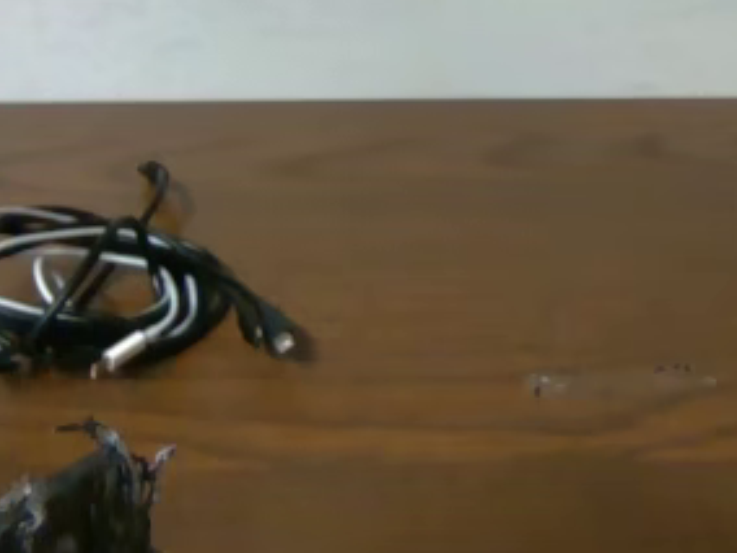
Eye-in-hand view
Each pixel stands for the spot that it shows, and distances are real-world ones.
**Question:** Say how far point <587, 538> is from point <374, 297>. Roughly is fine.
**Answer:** 17 centimeters

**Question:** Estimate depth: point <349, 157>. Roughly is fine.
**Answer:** 55 centimeters

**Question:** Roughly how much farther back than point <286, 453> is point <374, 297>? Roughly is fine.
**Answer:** 8 centimeters

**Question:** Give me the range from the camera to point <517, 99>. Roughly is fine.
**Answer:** 61 centimeters

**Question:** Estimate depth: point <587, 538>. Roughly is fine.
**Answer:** 29 centimeters

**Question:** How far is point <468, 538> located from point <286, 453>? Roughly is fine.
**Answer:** 8 centimeters

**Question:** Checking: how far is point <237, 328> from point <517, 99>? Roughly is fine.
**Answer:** 30 centimeters

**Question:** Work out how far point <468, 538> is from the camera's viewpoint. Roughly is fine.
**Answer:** 30 centimeters

